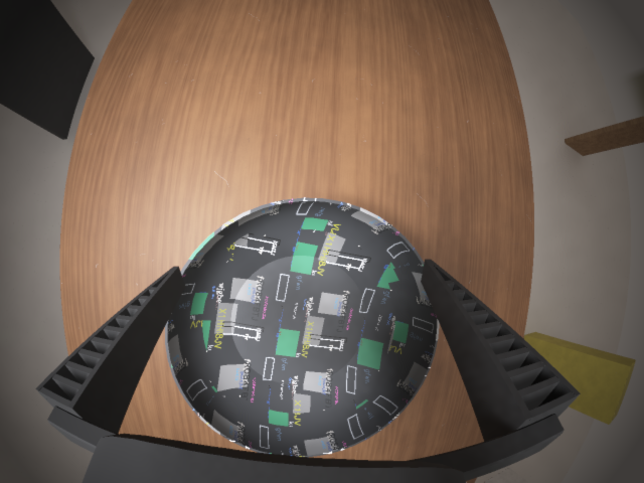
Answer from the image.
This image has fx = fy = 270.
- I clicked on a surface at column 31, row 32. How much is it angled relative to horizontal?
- 90°.
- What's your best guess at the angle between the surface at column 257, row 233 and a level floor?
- 51°.
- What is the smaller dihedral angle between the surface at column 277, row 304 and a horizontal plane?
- 0°.
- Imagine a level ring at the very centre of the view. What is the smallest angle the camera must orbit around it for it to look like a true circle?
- 13°.
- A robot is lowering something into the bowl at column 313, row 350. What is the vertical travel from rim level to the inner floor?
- 5.6 cm.
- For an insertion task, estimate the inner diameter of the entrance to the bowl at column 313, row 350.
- 18.6 cm.
